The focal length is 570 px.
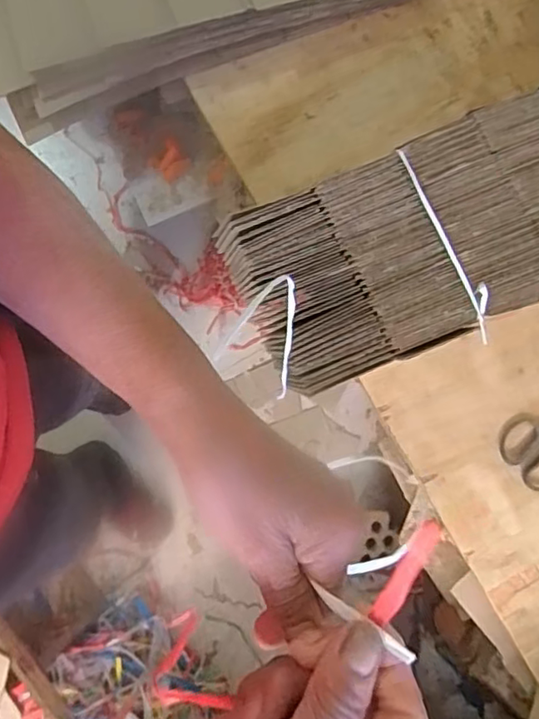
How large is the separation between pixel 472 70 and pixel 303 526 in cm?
96.3

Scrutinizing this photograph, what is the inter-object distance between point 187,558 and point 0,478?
982 millimetres

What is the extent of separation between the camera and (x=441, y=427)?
0.879 metres

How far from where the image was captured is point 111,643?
1.152 metres

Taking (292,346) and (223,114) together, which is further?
(223,114)

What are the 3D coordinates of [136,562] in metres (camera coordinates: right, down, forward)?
(-0.275, 0.411, 1.227)

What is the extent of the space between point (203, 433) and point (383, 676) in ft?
0.388

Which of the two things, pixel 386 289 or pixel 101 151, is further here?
pixel 101 151

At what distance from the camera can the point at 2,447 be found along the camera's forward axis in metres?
0.314

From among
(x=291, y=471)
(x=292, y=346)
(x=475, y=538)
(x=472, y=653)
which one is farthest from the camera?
(x=472, y=653)

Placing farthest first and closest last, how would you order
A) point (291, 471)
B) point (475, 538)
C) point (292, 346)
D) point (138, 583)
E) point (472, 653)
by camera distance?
point (138, 583) → point (472, 653) → point (475, 538) → point (292, 346) → point (291, 471)

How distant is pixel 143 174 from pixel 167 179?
0.048 meters

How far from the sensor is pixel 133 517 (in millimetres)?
1169

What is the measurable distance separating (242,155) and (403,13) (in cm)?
39.1

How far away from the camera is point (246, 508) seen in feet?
0.814

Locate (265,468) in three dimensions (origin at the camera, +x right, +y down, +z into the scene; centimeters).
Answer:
(-0.2, 4.7, 25.9)

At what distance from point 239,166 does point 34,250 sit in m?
0.703

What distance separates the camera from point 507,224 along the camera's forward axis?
71.2cm

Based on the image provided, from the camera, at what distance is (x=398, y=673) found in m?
0.245

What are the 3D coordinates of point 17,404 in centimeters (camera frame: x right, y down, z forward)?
(-14.0, 2.4, 31.7)

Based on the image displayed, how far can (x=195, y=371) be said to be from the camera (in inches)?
10.44

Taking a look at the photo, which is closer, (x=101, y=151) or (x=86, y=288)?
(x=86, y=288)

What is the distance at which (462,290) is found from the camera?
695 millimetres
